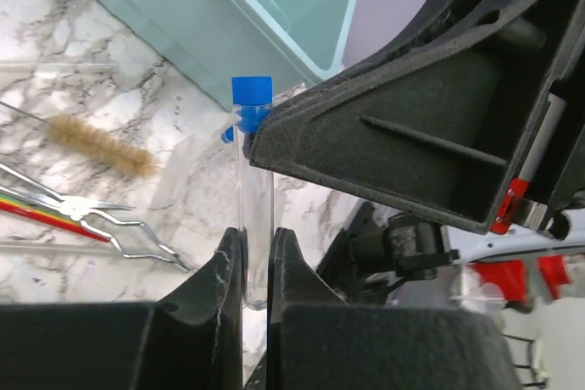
<question>depth of the teal bin @ x=229, y=30
(Unit: mm) Digits only.</question>
<answer>328</answer>
<question>How long is the blue cap @ x=252, y=88 in actual size (mm)? Digits only.</question>
<answer>12</answer>
